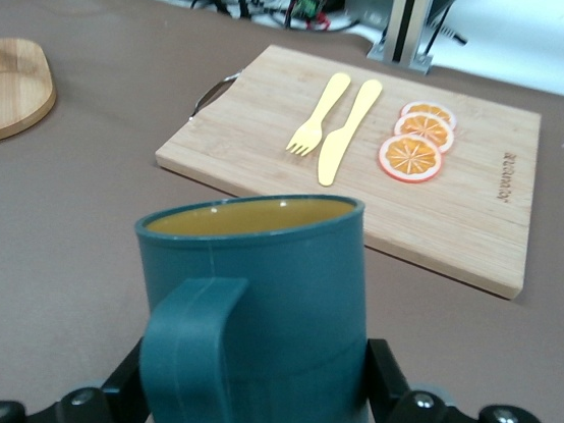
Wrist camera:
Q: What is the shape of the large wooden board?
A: Rectangular with rounded corners.
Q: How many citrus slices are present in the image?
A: There are three citrus slices.
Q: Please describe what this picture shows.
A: The picture shows a teal mug with a yellow interior near black gripper parts, in front of a wooden board holding a yellow fork, a yellow knife and orange slices on a greyish-brown surface.
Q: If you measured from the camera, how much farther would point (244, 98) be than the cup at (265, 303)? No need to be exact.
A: 0.32m, approximately.
